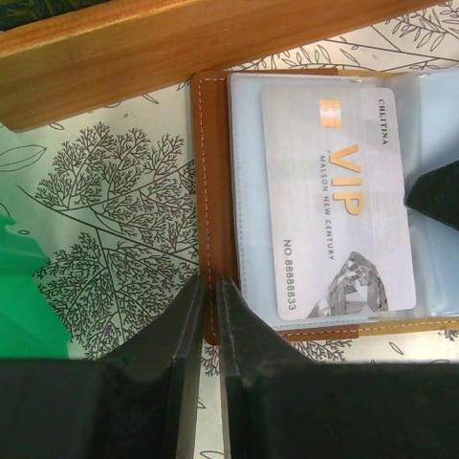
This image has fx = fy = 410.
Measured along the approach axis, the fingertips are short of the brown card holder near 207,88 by 6 centimeters.
